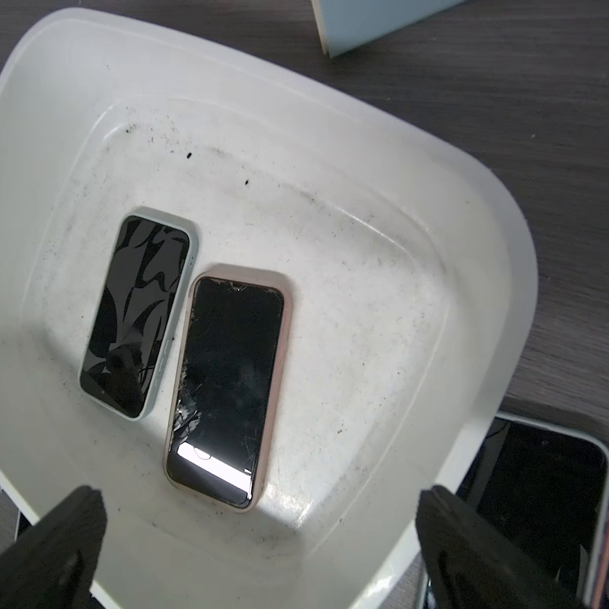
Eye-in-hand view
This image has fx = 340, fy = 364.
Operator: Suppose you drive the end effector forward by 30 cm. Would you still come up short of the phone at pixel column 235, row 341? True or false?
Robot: false
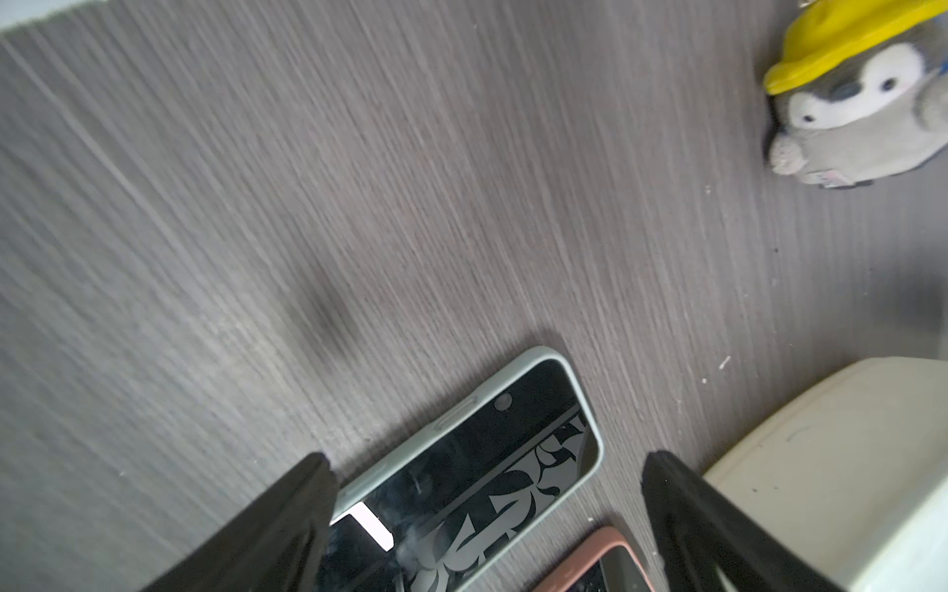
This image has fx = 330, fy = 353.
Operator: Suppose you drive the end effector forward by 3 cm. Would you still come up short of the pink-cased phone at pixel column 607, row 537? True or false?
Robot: true
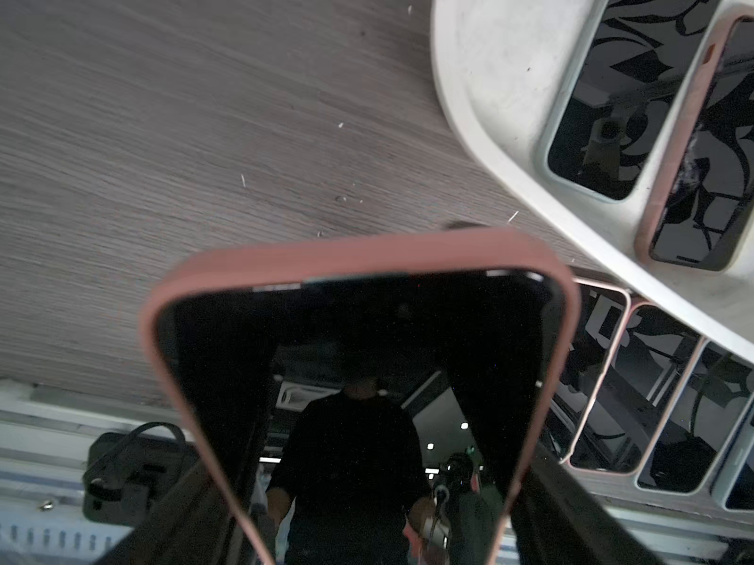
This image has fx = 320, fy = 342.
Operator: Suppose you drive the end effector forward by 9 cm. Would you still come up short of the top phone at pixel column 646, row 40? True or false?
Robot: true
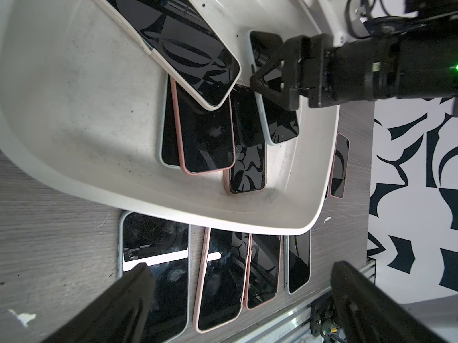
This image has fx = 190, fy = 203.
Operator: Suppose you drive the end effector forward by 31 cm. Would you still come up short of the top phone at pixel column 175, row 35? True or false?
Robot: false
